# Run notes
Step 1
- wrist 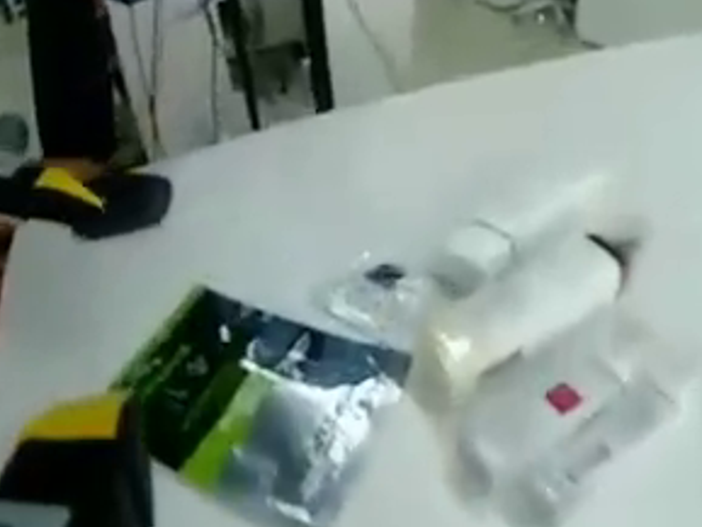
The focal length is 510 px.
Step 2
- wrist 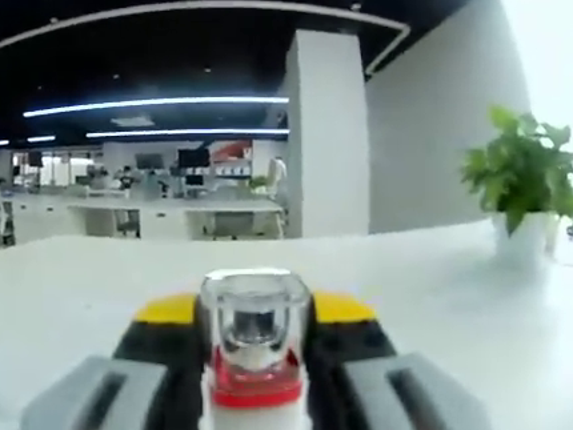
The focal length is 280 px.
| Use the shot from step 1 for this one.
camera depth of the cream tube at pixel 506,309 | 25 centimetres |
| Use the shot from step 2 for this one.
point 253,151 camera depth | 511 centimetres |
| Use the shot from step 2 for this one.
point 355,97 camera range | 262 centimetres |
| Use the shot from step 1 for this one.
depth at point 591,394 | 21 centimetres |
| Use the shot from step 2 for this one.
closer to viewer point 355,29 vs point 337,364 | point 337,364 |
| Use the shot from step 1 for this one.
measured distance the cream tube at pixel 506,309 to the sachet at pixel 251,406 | 14 centimetres |
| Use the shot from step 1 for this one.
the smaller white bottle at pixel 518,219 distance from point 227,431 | 22 centimetres |
